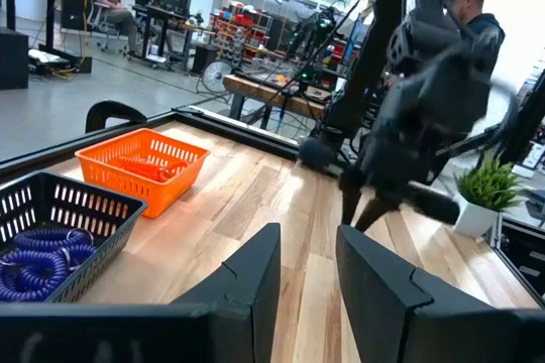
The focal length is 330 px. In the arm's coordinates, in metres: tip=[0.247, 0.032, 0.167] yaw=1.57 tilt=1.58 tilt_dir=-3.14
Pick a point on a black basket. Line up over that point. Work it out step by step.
Black basket: pixel (43, 200)
Going straight down, the gripper lands: below the picture
Gap right in the picture ~ -0.225 m
Gap up in the picture ~ 0.206 m
Picture right, in the arm's axes = (cos(yaw), sin(yaw)) = (cos(1.57), sin(1.57)) = (0.001, 1.000)
Picture up, in the arm's axes = (-sin(yaw), cos(yaw)) = (-1.000, 0.001)
Move = gap right * picture right + gap up * picture up = -0.225 * (0.001, 1.000) + 0.206 * (-1.000, 0.001) = (-0.206, -0.225) m
New position = tip + move = (0.247, 0.032) + (-0.206, -0.225) = (0.041, -0.193) m
Length of the move = sqrt((-0.206)**2 + (-0.225)**2) = 0.305 m
Lined up before the move (within 0.02 m)? 0.305 >= 0.02, so no
